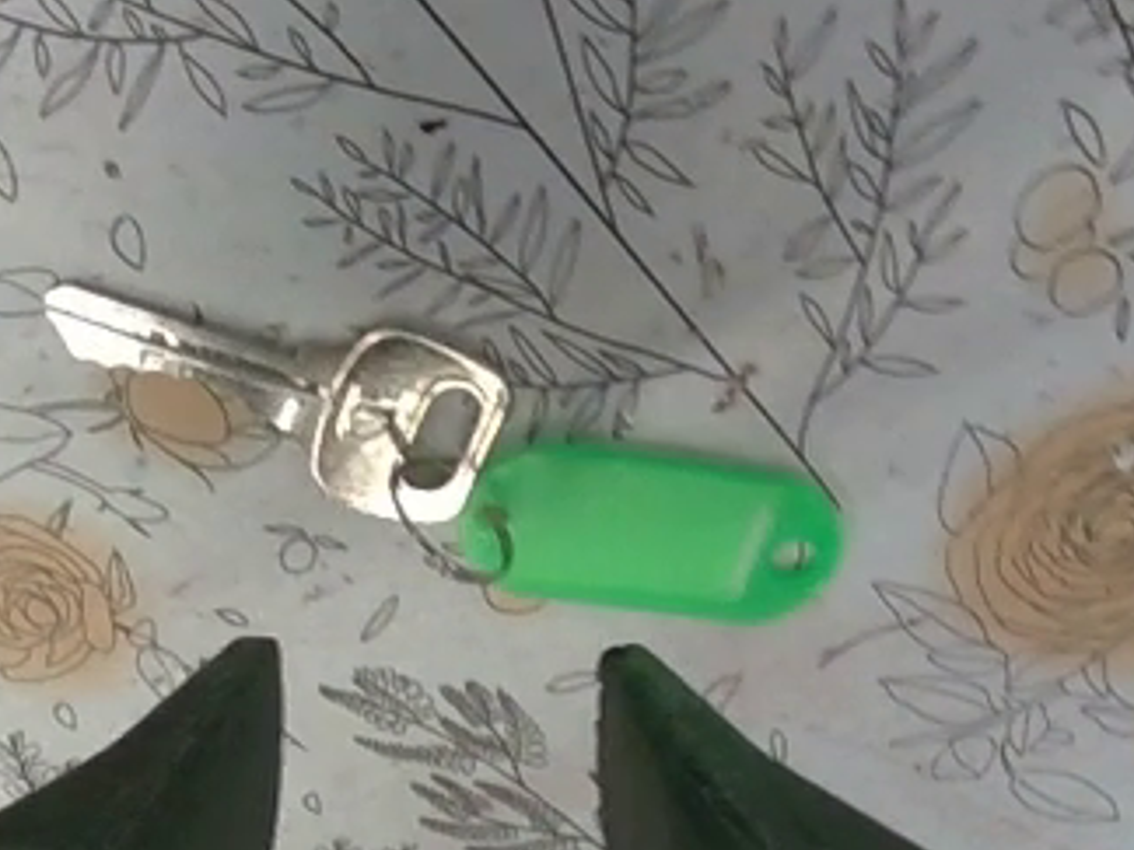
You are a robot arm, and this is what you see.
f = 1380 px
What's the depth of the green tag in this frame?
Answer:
16.7 cm
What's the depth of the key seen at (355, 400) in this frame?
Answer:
16.0 cm
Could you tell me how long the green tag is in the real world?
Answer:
4.8 cm
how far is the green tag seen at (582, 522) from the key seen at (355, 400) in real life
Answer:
3.2 cm
